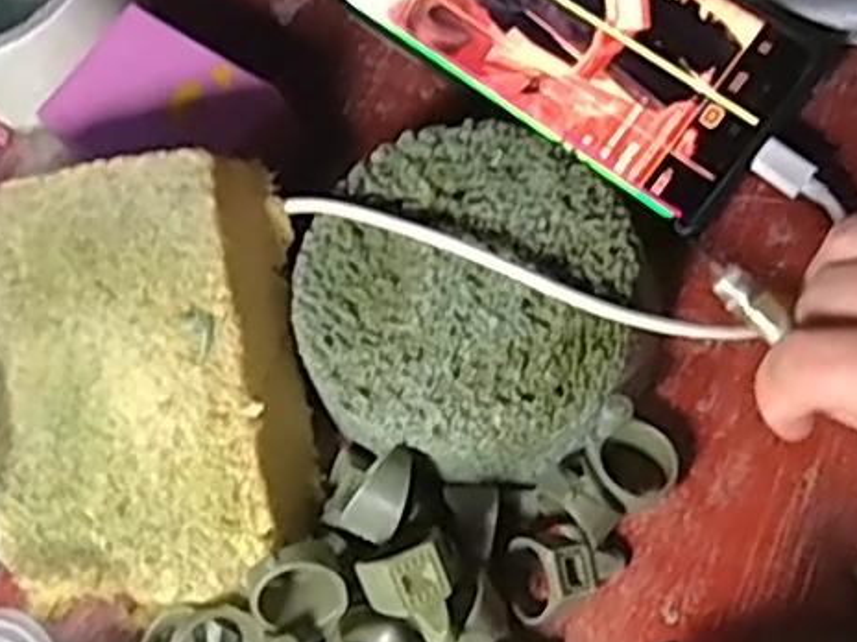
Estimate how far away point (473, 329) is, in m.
0.294
